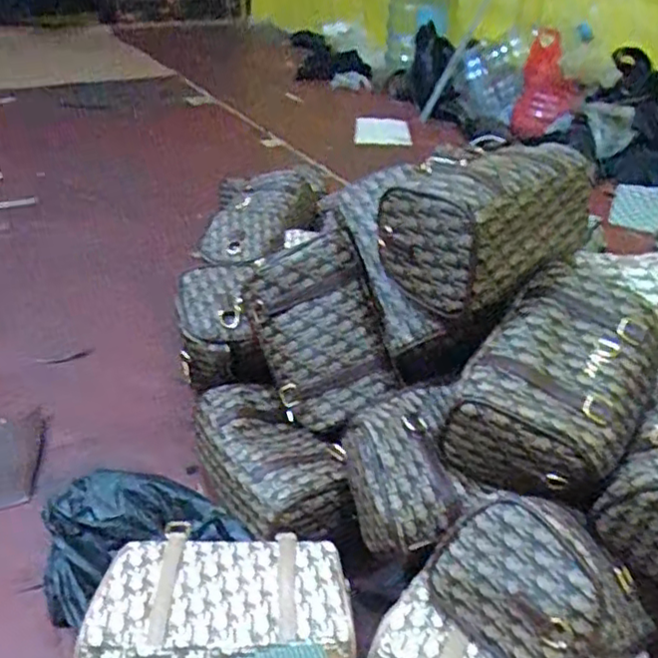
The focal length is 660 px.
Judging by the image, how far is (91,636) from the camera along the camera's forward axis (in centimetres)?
53.8

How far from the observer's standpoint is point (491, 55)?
2.475 metres

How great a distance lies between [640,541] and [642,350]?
18.0cm

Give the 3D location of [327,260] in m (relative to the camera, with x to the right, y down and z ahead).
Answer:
(-0.002, -0.079, 0.767)

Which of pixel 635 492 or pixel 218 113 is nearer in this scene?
pixel 635 492

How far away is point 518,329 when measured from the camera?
24.61 inches

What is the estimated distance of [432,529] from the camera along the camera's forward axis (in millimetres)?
606

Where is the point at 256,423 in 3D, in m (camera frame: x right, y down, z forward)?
(-0.090, 0.117, 0.826)

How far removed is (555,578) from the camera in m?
0.530

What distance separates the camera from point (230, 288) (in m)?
0.831

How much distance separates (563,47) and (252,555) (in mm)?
2246

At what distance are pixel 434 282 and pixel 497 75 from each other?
218.5 centimetres

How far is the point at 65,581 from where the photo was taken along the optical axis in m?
0.692

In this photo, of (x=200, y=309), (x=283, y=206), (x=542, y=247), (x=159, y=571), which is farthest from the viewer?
(x=283, y=206)

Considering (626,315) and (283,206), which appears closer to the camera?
(626,315)

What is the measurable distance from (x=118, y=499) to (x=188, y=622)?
21.7 cm

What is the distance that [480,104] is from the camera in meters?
2.537

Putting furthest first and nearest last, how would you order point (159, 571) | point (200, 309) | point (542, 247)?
point (200, 309) > point (542, 247) > point (159, 571)

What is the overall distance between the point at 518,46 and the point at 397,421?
2.295 meters

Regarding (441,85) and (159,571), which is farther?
(441,85)

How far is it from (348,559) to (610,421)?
33.5cm

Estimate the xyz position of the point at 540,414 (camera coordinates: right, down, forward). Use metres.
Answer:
(0.180, 0.072, 0.564)

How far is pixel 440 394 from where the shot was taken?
70.3 cm
